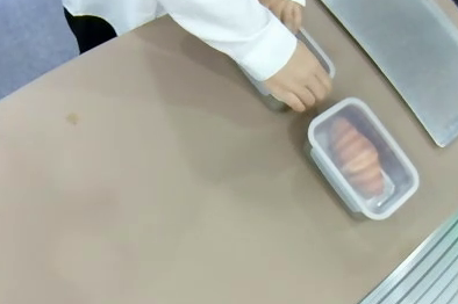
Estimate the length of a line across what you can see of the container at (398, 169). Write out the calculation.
Actual span ~ 19.3 cm
Edges: (324, 112), (397, 208)
Span in the image = sqrt((397 - 324)**2 + (208 - 112)**2) = 121 px
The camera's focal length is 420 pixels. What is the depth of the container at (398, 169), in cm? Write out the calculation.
Distance = focal length * actual span / span in the image = 420 * 19.3 / 121 = 67.0 cm
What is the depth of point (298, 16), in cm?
67.2
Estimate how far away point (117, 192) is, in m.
0.609
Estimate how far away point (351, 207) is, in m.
0.662
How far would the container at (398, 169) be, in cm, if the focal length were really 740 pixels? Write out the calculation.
Distance = focal length * actual span / span in the image = 740 * 19.3 / 121 = 118.0 cm
